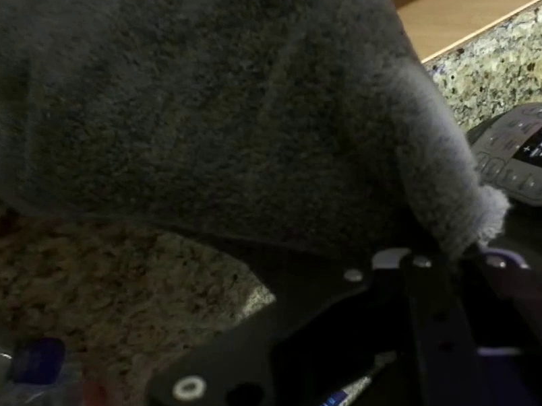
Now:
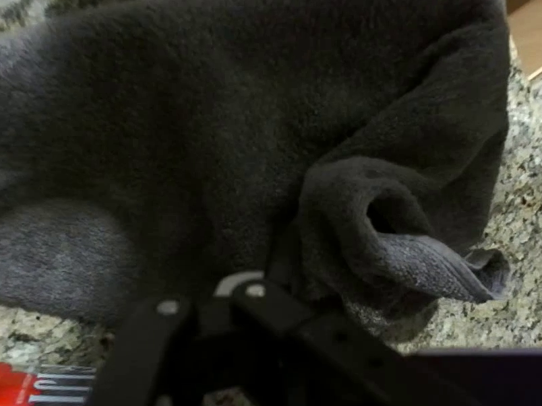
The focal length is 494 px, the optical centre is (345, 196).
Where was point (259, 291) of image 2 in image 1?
on the gripper
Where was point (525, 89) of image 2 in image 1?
hidden
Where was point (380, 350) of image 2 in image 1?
on the gripper
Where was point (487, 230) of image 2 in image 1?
hidden
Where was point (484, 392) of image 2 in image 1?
on the gripper
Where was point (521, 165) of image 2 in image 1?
hidden
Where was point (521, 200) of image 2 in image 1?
hidden
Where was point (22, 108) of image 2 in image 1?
out of view
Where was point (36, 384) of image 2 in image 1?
out of view
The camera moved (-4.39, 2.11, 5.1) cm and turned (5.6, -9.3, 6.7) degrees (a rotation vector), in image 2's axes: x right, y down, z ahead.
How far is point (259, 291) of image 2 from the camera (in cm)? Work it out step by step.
In image 1: it moves with the camera, so can't triangulate
Depth by eye ≈ 11.4 cm
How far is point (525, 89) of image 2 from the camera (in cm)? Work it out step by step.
In image 1: hidden, so can't triangulate
Depth by eye ≈ 39.4 cm
